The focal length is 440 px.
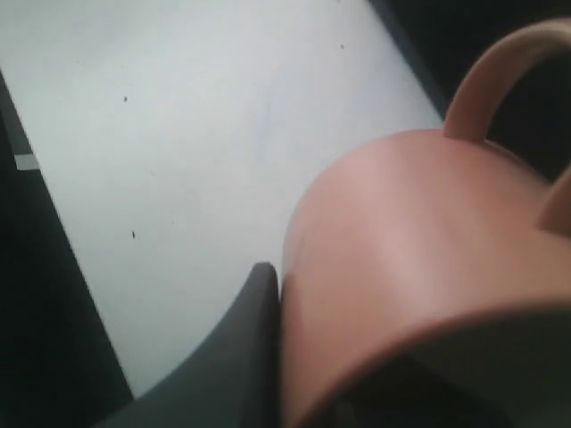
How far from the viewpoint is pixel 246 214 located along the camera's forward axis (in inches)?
10.77

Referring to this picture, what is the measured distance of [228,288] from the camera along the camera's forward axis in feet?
0.87

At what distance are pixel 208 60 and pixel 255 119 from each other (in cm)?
5.3

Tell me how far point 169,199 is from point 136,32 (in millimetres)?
119

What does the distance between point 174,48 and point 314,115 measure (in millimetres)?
105

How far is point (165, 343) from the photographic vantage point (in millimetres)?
261

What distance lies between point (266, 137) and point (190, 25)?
96 millimetres

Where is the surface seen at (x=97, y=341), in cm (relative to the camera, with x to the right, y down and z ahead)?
(-11.1, 8.7, 26.3)

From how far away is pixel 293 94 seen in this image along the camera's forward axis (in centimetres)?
28.7

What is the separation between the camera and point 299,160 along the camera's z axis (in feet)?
0.91

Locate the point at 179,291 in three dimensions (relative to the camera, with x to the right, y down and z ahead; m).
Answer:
(-0.063, 0.058, 0.267)

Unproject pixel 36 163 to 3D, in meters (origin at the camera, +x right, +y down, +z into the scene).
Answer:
(-0.160, -0.021, 0.286)

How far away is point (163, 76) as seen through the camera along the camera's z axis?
0.963 feet

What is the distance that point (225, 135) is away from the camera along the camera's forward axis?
283 mm

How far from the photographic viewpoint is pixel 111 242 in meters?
0.27

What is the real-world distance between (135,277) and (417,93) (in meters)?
0.21

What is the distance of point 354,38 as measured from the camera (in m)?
0.29

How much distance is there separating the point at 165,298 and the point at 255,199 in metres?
0.08
